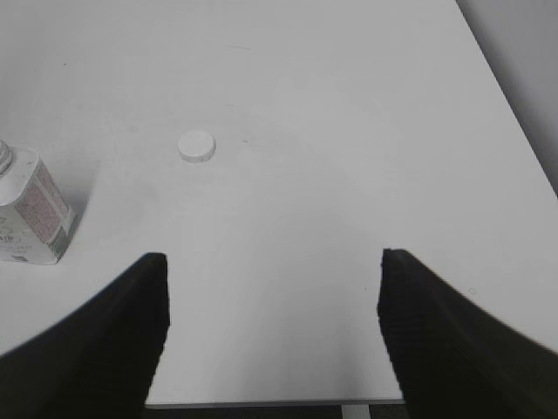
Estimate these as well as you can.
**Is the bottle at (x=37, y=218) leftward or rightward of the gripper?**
Left

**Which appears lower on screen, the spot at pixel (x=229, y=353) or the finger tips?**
The spot at pixel (x=229, y=353)

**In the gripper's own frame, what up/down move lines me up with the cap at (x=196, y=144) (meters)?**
Down: 0.071 meters

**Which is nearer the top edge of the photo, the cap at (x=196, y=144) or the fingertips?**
The cap at (x=196, y=144)

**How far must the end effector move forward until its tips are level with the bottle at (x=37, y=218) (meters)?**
~0.211 meters

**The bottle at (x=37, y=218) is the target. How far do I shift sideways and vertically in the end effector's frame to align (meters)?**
Left: 0.187 meters / down: 0.088 meters

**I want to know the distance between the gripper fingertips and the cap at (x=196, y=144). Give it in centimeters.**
~36.6 centimeters

